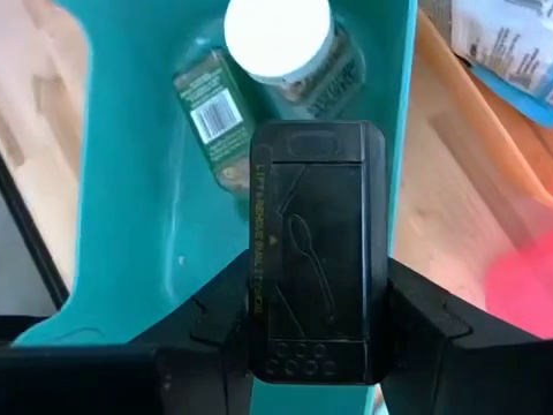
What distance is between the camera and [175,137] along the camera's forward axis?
0.948 ft

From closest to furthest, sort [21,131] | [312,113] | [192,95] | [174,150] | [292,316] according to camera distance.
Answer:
[292,316] < [312,113] < [192,95] < [174,150] < [21,131]

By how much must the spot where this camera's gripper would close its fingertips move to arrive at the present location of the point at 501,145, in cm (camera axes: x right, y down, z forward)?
(9.8, -4.9, 7.2)

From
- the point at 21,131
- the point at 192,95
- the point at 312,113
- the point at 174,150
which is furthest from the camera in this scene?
the point at 21,131

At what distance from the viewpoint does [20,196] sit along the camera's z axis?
361 millimetres

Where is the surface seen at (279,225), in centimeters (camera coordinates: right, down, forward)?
(0.1, 0.4, 8.1)

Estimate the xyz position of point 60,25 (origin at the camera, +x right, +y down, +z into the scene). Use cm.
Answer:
(-19.6, -16.4, 33.9)

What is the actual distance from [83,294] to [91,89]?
130 mm

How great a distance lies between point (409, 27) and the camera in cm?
13.8

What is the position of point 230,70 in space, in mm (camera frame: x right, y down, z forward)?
(-28, -84, 230)

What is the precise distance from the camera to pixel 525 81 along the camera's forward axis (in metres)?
0.184

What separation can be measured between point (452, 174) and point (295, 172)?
0.615 feet

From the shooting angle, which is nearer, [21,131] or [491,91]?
[491,91]

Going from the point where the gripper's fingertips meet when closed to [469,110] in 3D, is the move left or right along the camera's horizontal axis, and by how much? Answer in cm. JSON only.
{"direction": "right", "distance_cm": 9.3}

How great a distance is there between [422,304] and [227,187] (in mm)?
174

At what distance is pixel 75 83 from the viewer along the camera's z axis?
0.335 metres

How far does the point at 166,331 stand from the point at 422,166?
0.711ft

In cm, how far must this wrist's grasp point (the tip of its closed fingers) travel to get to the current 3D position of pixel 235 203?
17.8

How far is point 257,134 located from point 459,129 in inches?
7.56

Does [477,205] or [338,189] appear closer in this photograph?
[338,189]

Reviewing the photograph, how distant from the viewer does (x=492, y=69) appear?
192 mm

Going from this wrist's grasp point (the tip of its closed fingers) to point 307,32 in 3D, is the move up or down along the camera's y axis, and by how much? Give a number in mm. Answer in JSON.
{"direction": "up", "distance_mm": 92}

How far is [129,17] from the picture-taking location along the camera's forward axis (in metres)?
0.234

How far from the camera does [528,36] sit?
163 millimetres

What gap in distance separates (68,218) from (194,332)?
0.329 metres

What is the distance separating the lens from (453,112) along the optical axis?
230 millimetres

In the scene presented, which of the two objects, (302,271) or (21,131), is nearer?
(302,271)
